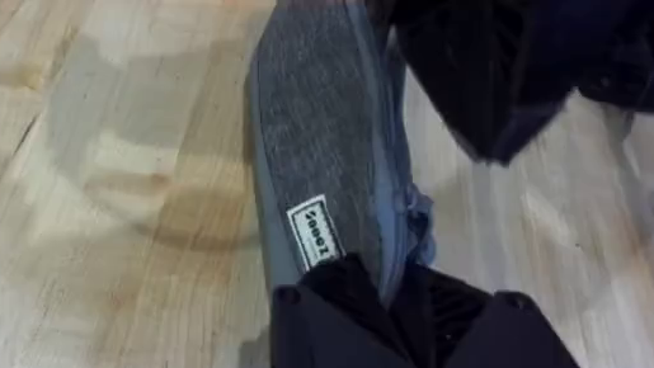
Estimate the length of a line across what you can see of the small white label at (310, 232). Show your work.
True size ≈ 2.0 cm
Edges: (295, 238), (333, 226)
Size in the image = √((333 − 295)² + (238 − 226)²) = 40 px
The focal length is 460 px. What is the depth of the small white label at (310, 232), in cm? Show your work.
Distance from the camera = focal length × true size ÷ size in the image = 460 × 2.0 ÷ 40 = 23.0 cm
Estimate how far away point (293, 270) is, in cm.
21.8
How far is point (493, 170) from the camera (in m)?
0.314
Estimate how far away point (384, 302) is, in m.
0.179
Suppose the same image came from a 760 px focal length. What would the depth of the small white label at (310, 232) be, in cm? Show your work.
Distance from the camera = focal length × true size ÷ size in the image = 760 × 2.0 ÷ 40 = 38.0 cm
